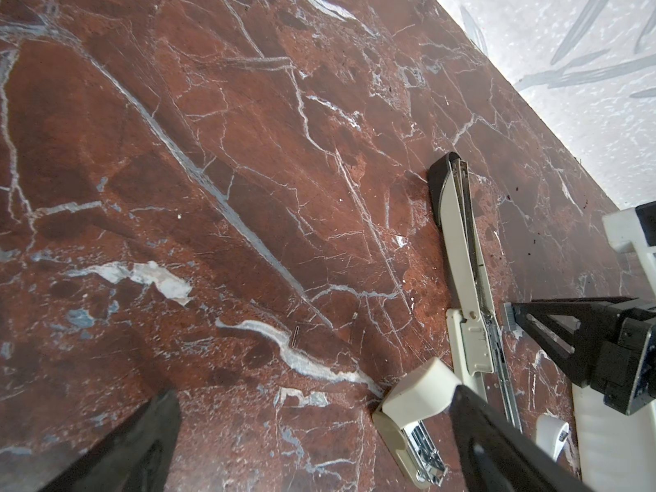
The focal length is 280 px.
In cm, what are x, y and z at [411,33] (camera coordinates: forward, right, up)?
(33.8, 10.0, 24.0)

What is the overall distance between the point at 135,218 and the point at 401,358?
0.657 feet

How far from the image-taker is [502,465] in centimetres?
7.1

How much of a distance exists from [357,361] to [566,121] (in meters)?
0.594

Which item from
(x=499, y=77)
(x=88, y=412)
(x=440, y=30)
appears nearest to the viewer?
(x=88, y=412)

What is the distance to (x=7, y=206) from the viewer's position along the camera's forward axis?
0.392 ft

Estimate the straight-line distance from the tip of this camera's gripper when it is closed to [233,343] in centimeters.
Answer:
8.0

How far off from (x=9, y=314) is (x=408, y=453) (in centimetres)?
22.6

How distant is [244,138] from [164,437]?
0.165 metres

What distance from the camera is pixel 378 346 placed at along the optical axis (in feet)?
0.683

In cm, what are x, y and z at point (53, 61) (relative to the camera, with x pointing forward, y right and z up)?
(14.1, -15.0, 9.4)

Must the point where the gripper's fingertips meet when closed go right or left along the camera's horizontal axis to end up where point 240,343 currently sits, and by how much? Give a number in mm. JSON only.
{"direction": "left", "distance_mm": 45}

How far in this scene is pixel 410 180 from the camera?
0.891ft

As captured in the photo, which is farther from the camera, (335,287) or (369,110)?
(369,110)

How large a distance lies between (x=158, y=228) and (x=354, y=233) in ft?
0.446

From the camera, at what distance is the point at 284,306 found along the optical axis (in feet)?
0.582

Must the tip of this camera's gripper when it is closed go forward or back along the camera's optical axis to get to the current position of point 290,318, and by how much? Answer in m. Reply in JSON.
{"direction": "forward", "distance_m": 0.084}

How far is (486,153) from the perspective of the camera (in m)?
0.362

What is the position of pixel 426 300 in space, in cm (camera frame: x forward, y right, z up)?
(24.5, 8.5, -4.4)

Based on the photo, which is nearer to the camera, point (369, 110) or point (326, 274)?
point (326, 274)

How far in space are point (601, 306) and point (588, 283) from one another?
26.0cm

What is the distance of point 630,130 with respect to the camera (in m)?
0.504

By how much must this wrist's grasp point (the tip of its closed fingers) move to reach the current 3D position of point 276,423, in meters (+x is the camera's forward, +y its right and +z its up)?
(0.065, -0.024, -0.046)

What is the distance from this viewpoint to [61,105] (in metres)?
0.139

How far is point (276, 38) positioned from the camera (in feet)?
0.742

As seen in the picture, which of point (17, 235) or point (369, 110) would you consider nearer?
point (17, 235)

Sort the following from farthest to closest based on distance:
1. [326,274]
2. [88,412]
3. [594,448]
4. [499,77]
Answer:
[499,77]
[594,448]
[326,274]
[88,412]
